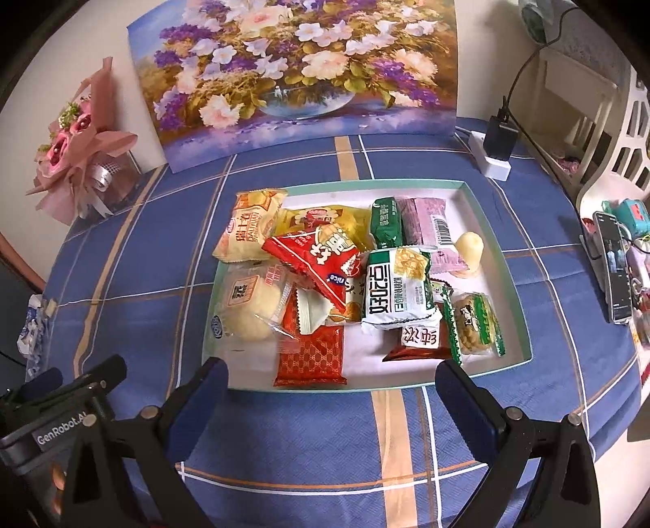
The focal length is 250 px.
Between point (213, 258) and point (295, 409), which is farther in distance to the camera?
point (213, 258)

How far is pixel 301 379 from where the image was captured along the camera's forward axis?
0.20m

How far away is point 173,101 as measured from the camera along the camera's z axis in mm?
305

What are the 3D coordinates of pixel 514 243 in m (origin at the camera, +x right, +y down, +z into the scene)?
(0.237, -0.054, 0.252)

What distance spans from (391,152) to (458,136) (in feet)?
0.57

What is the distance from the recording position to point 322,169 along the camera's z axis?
0.35 m

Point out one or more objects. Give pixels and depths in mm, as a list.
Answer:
- tray (485, 231): 239 mm

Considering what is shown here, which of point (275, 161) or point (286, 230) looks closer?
point (286, 230)

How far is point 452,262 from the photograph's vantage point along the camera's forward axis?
21.6 cm

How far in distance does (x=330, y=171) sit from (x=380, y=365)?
28.2 centimetres

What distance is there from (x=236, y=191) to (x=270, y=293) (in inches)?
9.13

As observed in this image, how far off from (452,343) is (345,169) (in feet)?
0.94

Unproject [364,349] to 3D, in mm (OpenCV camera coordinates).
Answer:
(31, 57, 213)

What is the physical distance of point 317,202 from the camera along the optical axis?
30.3cm

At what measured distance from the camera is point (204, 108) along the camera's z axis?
33.2 centimetres

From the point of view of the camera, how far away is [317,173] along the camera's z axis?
347mm

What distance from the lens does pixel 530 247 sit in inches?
9.69

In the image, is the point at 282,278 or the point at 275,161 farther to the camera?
the point at 275,161
